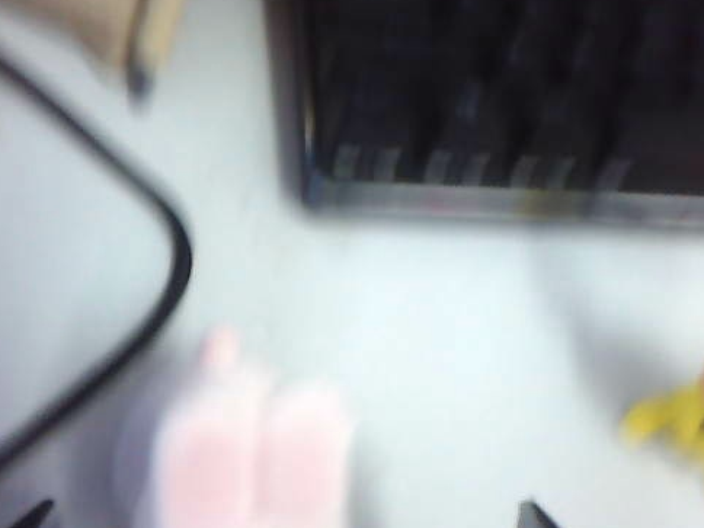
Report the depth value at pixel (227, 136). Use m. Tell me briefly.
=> The camera sees pixel (227, 136) at a depth of 0.174 metres.
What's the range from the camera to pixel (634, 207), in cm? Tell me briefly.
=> From where the picture was taken, pixel (634, 207) is about 17.7 centimetres away.
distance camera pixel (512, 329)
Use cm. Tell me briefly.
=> Looking through the camera, pixel (512, 329) is about 16.7 centimetres away.
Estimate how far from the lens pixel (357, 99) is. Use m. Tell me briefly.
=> From the lens, pixel (357, 99) is about 0.151 metres away.
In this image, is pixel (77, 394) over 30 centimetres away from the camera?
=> nope
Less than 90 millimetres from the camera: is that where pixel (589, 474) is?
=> nope
